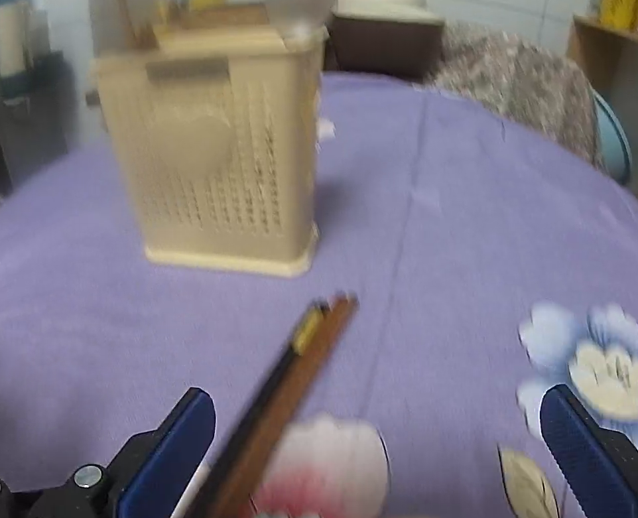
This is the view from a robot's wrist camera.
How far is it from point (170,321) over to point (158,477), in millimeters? 186mm
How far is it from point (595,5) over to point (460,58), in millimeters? 640mm
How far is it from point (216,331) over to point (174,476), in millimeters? 163mm
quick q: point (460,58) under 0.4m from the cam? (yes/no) No
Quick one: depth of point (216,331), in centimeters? 24.5cm
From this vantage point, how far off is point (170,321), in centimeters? 25.2cm
